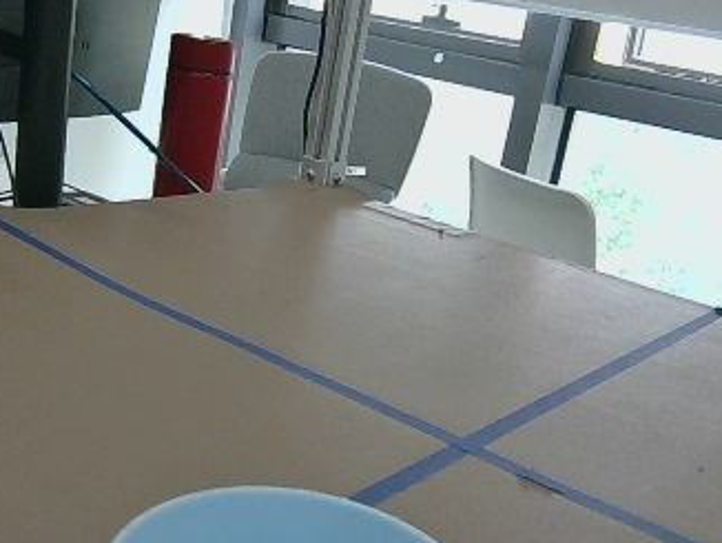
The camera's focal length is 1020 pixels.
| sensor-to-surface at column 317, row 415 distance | 481 mm |
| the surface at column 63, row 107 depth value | 805 mm |
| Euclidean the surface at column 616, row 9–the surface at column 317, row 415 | 1729 mm |
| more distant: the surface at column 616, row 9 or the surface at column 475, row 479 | the surface at column 616, row 9 |
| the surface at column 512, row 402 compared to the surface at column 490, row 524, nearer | the surface at column 490, row 524 |
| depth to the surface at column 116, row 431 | 428 mm |
